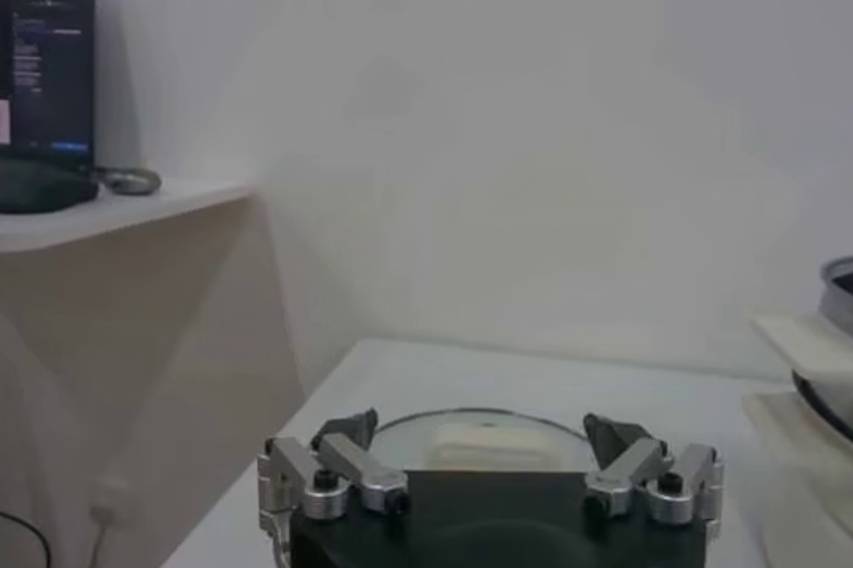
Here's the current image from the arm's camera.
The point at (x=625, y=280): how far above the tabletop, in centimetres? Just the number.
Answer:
10.8
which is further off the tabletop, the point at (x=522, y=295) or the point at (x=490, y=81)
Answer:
point at (x=490, y=81)
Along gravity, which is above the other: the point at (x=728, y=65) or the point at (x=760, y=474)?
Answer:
point at (x=728, y=65)
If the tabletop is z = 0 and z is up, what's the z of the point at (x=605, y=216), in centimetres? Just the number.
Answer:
18.6
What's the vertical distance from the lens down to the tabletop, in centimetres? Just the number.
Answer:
31.9
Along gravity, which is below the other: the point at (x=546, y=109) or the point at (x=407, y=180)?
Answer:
point at (x=407, y=180)
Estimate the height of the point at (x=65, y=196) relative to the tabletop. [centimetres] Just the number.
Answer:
21.7
